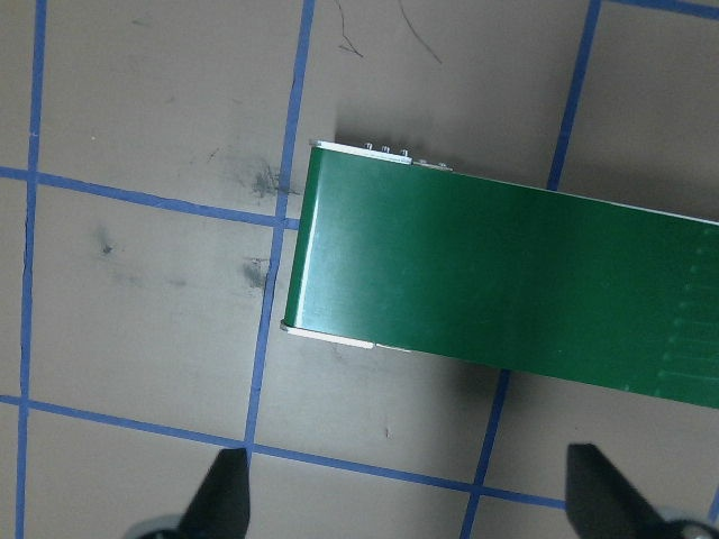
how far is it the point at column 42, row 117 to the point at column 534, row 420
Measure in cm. 55.2 cm
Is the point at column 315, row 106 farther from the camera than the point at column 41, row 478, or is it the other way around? the point at column 41, row 478
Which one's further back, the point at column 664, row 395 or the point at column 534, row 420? the point at column 534, row 420
